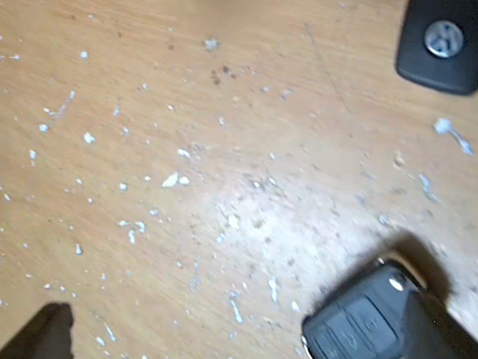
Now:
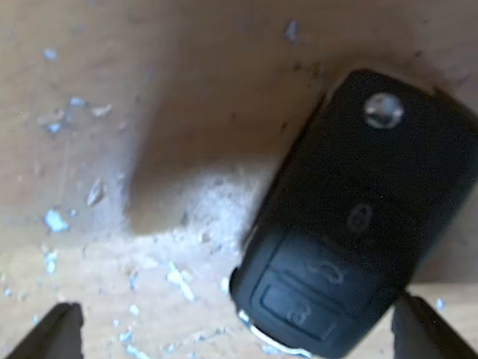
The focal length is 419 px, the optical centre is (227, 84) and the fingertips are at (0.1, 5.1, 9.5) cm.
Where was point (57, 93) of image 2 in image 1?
[266, 172]
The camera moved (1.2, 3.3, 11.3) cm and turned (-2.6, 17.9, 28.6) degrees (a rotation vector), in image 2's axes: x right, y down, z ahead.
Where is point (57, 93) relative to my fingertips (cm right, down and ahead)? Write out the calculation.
Match in image 1: (266, 172)
Lens distortion: small
Without the rotation = (266, 172) rotated by (2.6, -17.9, -28.6) degrees = (172, 156)
Disparity in x = 172 - 57 = 115 px
Pixels from centre = 172 - 227 = -55 px
Depth = (focal length * move right - pixels from centre * move ahead) / disparity = (419 * 1.2 - (-55) * 11.3) / 115 = (502.8 - (-621.5)) / 115 = 1124.3 / 115 = 9.8 cm
Right of the camera = (x - centre x) * depth / focal length = (57 - 227) * 9.8 / 419 = -4.0 cm
Down from the camera = (y - centre y) * depth / focal length = (93 - 84) * 9.8 / 419 = 0.2 cm
From the fingertips = (right, down, depth) - fingertips = (-4.0, 0.2, 9.8) - (0.1, 5.1, 9.5) = (-4.1, -4.9, 0.3) cm
If I closed now, would that point be between the fingertips? no
